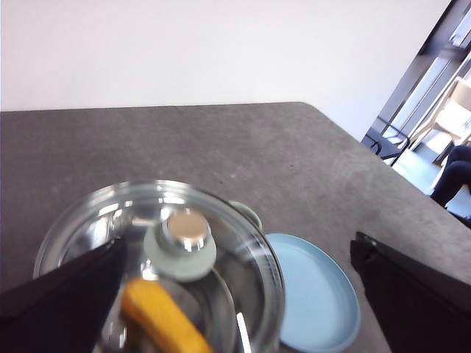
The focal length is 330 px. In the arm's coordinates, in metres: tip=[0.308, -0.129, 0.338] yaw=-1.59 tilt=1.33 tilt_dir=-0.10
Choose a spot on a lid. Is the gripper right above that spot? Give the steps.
Lid: at (192, 243)
Spot straight below the gripper: below the image
Gap right in the image ≈ -0.004 m
Gap up in the image ≈ 0.121 m
Image right, in the arm's axes = (cos(yaw), sin(yaw)) = (cos(-1.59), sin(-1.59)) = (-0.019, -1.000)
Image up, in the arm's axes = (-sin(yaw), cos(yaw)) = (1.000, -0.019)
Move = gap right · image right + gap up · image up = -0.004 · (-0.019, -1.000) + 0.121 · (1.000, -0.019) = (0.121, 0.002) m
Target = tip + move = (0.308, -0.129) + (0.121, 0.002) = (0.429, -0.127) m
Length of the move = √(0.121² + 0.002²) = 0.121 m
Lined up (within 0.02 m)? 0.121 ≥ 0.02, so no
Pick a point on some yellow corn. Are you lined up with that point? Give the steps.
Yellow corn: at (146, 301)
Spot straight below the gripper: below the image
Gap right in the image ≈ -0.029 m
Gap up in the image ≈ -0.029 m (measured parallel to the ground, though from here the point appears above the landing spot)
Image right, in the arm's axes = (cos(yaw), sin(yaw)) = (cos(-1.59), sin(-1.59)) = (-0.019, -1.000)
Image up, in the arm's axes = (-sin(yaw), cos(yaw)) = (1.000, -0.019)
Move = gap right · image right + gap up · image up = -0.029 · (-0.019, -1.000) + (-0.029) · (1.000, -0.019) = (-0.028, 0.030) m
Target = tip + move = (0.308, -0.129) + (-0.028, 0.030) = (0.280, -0.099) m
Length of the move = √((-0.028)² + 0.030²) = 0.041 m
Lined up (within 0.02 m)? 0.041 ≥ 0.02, so no
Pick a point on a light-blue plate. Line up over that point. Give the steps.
Light-blue plate: at (321, 321)
Spot straight below the gripper: below the image
Gap right in the image ≈ 0.224 m
Gap up in the image ≈ 0.193 m
Image right, in the arm's axes = (cos(yaw), sin(yaw)) = (cos(-1.59), sin(-1.59)) = (-0.019, -1.000)
Image up, in the arm's axes = (-sin(yaw), cos(yaw)) = (1.000, -0.019)
Move = gap right · image right + gap up · image up = 0.224 · (-0.019, -1.000) + 0.193 · (1.000, -0.019) = (0.189, -0.228) m
Target = tip + move = (0.308, -0.129) + (0.189, -0.228) = (0.497, -0.357) m
Length of the move = √(0.189² + (-0.228)²) = 0.296 m
Already lined up (within 0.02 m)? 0.296 ≥ 0.02, so no
